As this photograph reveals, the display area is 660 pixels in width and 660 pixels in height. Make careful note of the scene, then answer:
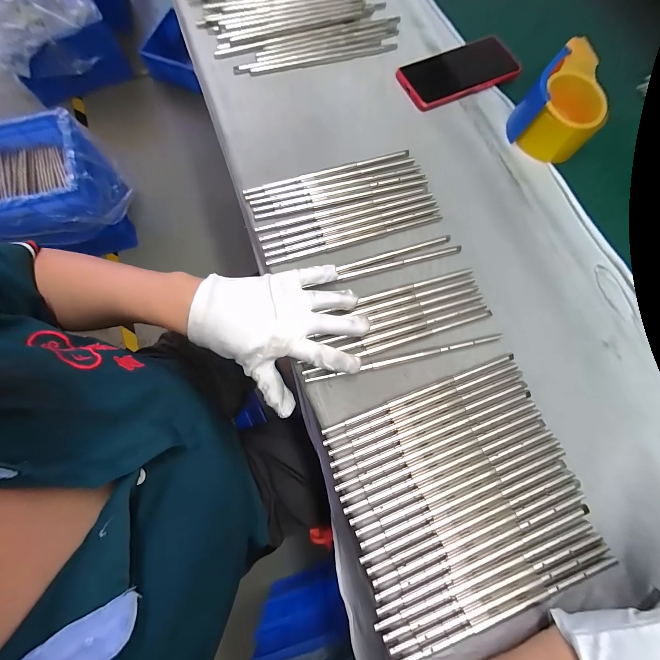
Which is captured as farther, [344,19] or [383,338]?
[344,19]

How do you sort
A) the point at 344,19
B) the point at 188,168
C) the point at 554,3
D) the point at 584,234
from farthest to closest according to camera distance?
the point at 188,168
the point at 554,3
the point at 344,19
the point at 584,234

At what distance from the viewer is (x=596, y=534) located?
0.274 meters

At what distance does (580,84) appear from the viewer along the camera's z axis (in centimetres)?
35.6

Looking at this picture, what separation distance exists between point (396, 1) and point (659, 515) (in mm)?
711

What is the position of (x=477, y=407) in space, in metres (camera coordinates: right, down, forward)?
(0.147, 0.078, 0.303)

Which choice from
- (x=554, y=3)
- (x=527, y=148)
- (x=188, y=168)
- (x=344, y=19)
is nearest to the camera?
(x=527, y=148)

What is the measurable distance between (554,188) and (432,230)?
0.166 meters

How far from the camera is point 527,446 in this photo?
0.296 metres

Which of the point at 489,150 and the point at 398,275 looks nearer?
the point at 398,275

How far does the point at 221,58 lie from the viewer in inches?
16.50

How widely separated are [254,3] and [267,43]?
69 mm

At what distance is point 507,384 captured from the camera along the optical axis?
0.311 m

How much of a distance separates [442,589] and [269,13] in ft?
2.318

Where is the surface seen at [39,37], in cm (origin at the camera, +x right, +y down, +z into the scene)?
(-101.5, -101.9, 105.9)

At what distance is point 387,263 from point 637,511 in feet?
1.082

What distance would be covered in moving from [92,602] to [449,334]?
1.061ft

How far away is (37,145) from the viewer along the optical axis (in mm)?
905

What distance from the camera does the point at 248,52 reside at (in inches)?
16.43

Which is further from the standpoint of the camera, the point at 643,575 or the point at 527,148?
the point at 527,148

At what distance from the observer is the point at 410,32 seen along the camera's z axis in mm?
440

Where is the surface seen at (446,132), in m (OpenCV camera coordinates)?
(0.153, -0.259, 0.400)

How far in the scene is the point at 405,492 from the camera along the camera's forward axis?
0.279 m
